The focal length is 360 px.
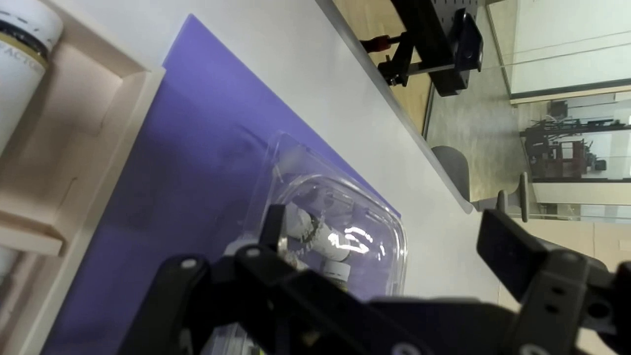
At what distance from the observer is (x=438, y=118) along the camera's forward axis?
280.6cm

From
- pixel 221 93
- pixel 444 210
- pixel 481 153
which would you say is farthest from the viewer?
pixel 481 153

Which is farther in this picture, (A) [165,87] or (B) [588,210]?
(B) [588,210]

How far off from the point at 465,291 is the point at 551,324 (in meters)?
0.673

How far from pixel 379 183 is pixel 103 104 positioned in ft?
0.966

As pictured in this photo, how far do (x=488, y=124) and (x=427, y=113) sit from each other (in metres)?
1.947

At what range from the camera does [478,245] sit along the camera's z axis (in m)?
0.162

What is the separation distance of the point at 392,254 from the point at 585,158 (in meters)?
6.226

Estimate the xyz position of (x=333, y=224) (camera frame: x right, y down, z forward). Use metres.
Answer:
(0.013, 0.037, 0.297)

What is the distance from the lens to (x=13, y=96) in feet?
0.429

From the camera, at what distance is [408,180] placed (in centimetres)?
47.2

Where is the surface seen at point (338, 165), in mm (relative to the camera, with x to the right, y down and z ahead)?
(20, -13, 339)

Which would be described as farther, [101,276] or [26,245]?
[101,276]

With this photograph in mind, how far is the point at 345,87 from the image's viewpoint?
0.351 m

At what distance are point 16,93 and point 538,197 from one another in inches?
263.09

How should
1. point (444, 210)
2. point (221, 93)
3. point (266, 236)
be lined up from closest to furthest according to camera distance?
point (266, 236), point (221, 93), point (444, 210)

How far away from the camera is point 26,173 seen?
0.493 feet

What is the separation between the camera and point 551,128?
209.80 inches

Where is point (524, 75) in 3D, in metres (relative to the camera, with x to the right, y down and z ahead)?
(2.859, -1.434, 4.980)

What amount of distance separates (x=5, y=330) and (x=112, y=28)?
0.457 feet

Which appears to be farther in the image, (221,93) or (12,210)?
(221,93)

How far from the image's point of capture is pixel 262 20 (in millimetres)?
262

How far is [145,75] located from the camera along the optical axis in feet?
0.547
